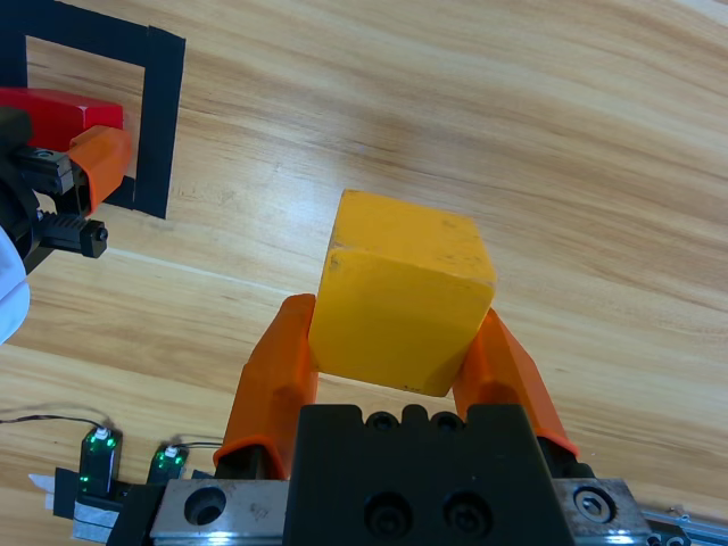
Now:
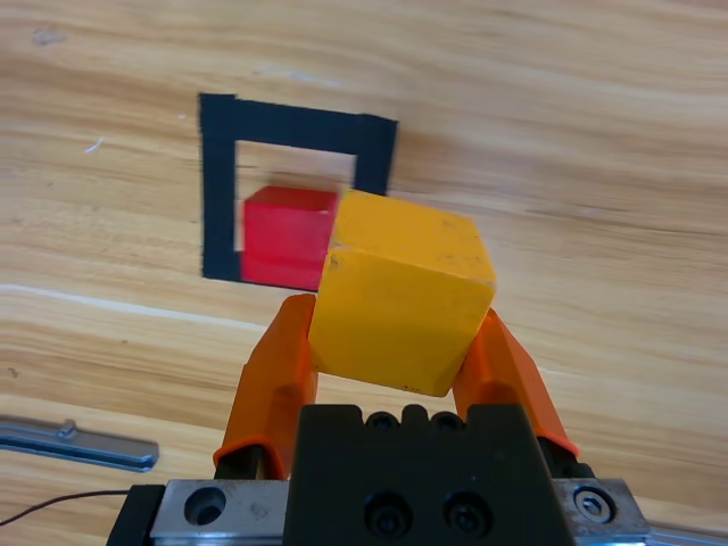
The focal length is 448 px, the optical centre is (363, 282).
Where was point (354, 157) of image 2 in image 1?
[142, 69]
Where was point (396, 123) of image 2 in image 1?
[183, 41]
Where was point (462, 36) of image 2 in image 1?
out of view
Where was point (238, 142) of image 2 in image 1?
[26, 37]
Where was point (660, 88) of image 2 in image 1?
[416, 40]
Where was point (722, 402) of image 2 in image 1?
hidden
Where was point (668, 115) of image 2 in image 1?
[425, 67]
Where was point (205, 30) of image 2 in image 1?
out of view
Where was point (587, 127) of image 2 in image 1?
[356, 69]
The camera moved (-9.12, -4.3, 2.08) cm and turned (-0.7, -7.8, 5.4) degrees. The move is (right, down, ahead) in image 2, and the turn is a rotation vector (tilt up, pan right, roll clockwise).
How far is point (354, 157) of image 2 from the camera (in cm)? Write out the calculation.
Match in image 1: (142, 69)
Lens distortion: small
Without the rotation = (142, 69) rotated by (0.7, 7.8, -5.4) degrees = (195, 93)
Parallax in x = 195 - 354 = -159 px
Pixels from centre = 195 - 363 = -168 px
Depth = (focal length * move right - pixels from centre * move ahead) / parallax = (448 * (-9.12) - (-168) * 2.08) / (-159) = (-4085.76 - (-349.44)) / (-159) = -3736.32 / (-159) = 23.5 cm
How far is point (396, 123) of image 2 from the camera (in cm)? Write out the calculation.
Match in image 1: (183, 41)
Lens distortion: small
Without the rotation = (183, 41) rotated by (0.7, 7.8, -5.4) degrees = (229, 60)
Parallax in x = 229 - 396 = -167 px
Pixels from centre = 229 - 363 = -134 px
Depth = (focal length * move right - pixels from centre * move ahead) / parallax = (448 * (-9.12) - (-134) * 2.08) / (-167) = (-4085.76 - (-278.72)) / (-167) = -3807.04 / (-167) = 22.8 cm
